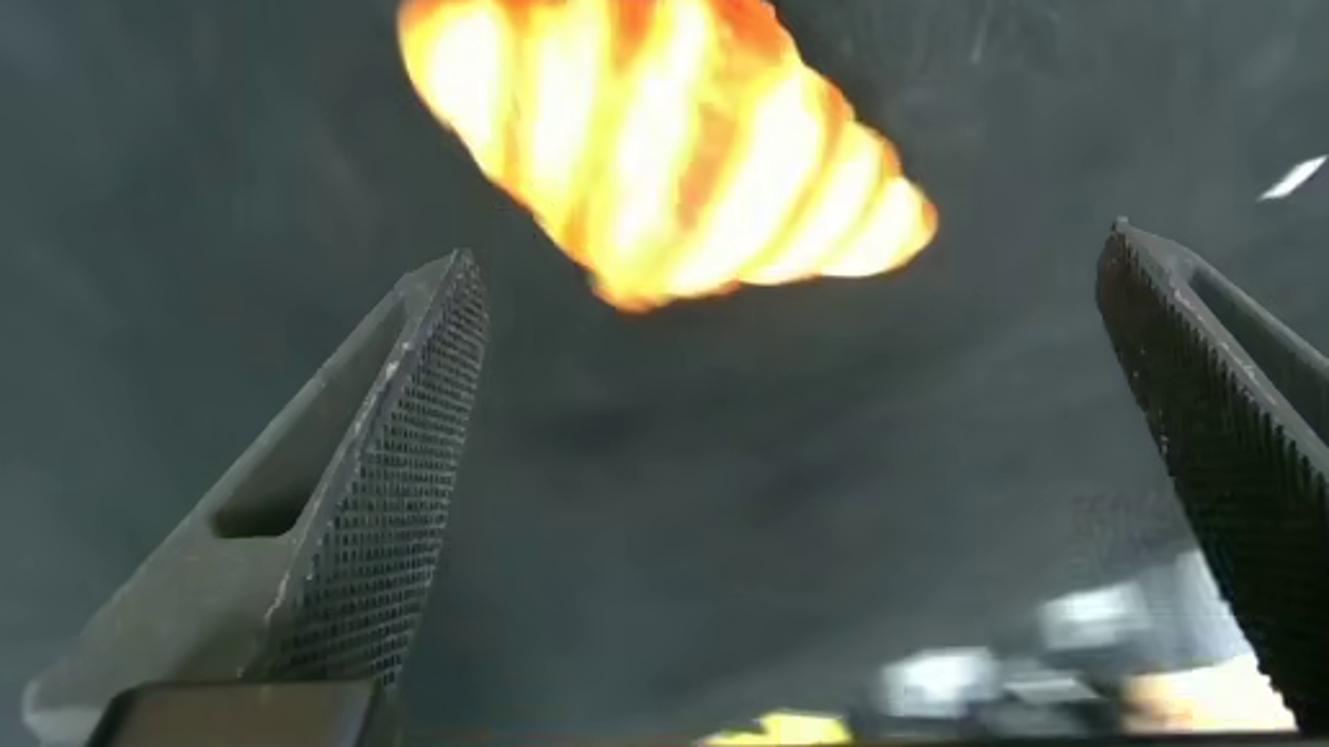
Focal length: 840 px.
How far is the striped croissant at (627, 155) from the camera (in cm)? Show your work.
True span ≈ 7.8 cm
Endpoints: (542, 229), (780, 23)
Span in the image = √((780 − 542)² + (229 − 23)²) = 315 px
Distance from the camera = focal length × true span ÷ span in the image = 840 × 7.8 ÷ 315 = 20.8 cm
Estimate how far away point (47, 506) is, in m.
0.209
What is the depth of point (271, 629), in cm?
6.6
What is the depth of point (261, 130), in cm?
19.6
